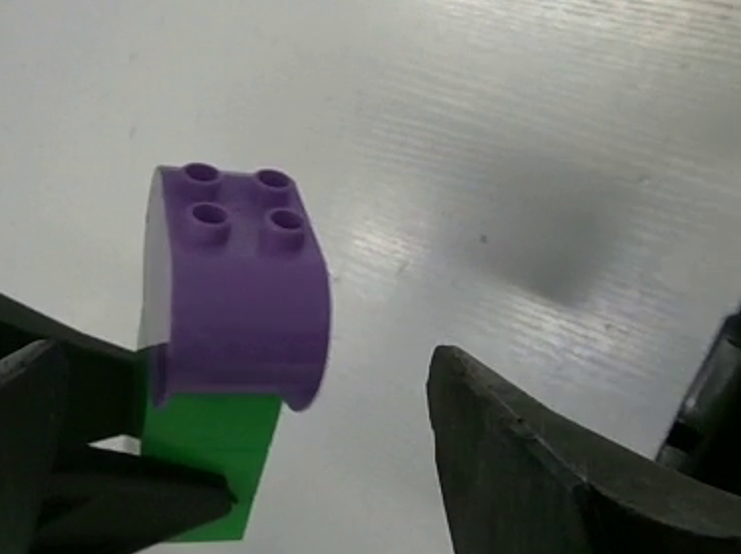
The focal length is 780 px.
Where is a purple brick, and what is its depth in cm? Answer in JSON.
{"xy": [237, 300], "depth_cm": 15.2}
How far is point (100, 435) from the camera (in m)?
0.215
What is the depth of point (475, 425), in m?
0.116
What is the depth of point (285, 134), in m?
0.359
